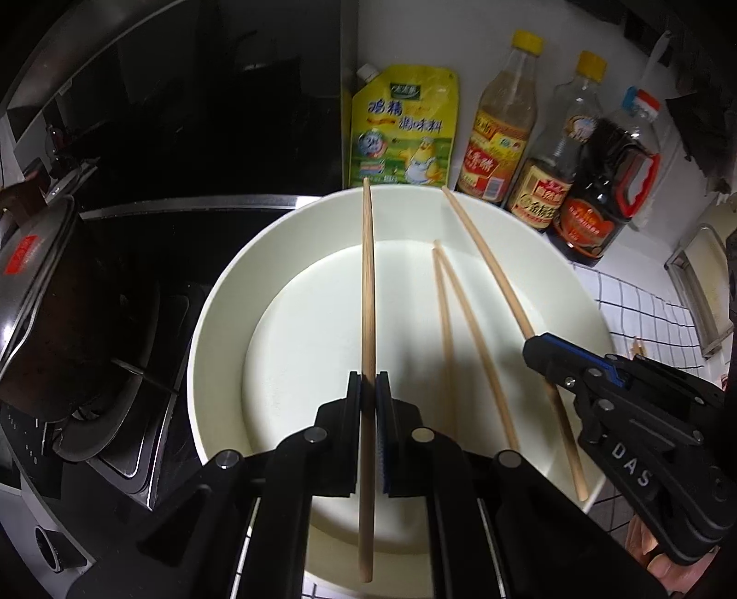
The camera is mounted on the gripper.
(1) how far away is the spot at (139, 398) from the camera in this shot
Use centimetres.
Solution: about 15.8 centimeters
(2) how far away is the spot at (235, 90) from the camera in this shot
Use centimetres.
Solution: about 20.3 centimeters
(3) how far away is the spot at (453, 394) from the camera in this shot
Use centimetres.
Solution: about 18.9 centimeters
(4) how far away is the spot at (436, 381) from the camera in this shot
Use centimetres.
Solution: about 19.4 centimeters
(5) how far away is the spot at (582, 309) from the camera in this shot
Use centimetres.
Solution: about 18.0 centimeters
